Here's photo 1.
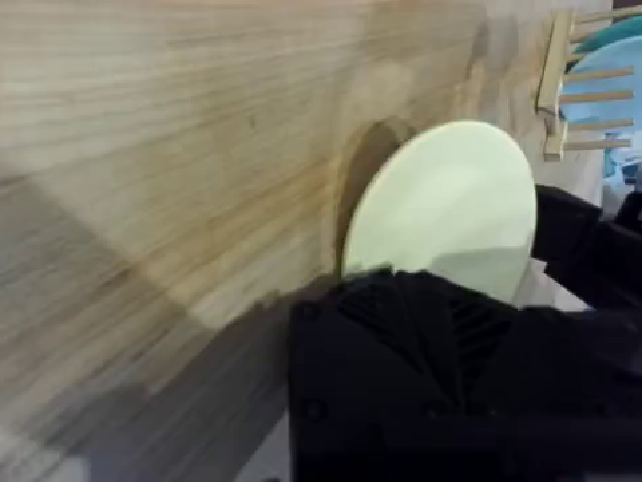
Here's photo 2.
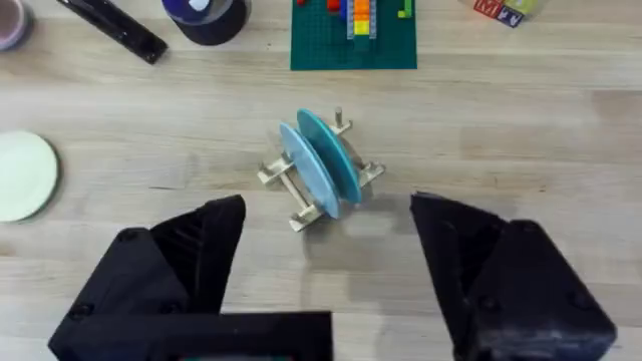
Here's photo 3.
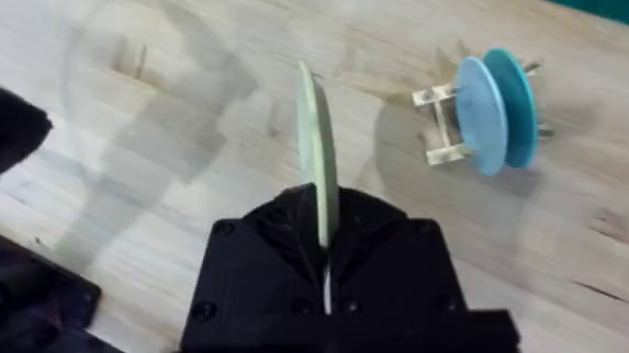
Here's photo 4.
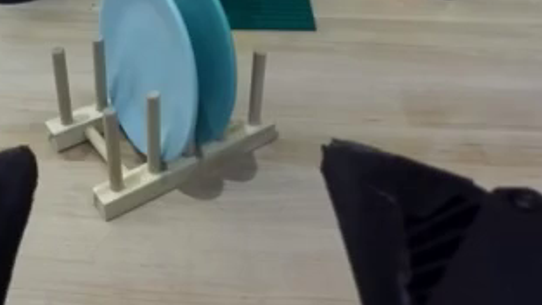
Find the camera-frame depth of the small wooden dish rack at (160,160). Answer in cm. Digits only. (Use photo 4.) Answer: 36.6
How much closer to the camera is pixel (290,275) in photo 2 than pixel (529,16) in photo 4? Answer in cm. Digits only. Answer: 13.7
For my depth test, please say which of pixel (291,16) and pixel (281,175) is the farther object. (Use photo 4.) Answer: pixel (291,16)
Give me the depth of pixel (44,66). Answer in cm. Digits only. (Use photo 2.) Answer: 49.1
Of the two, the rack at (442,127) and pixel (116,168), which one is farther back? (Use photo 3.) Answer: pixel (116,168)
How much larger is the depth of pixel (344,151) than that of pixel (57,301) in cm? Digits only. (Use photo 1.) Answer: 9.3
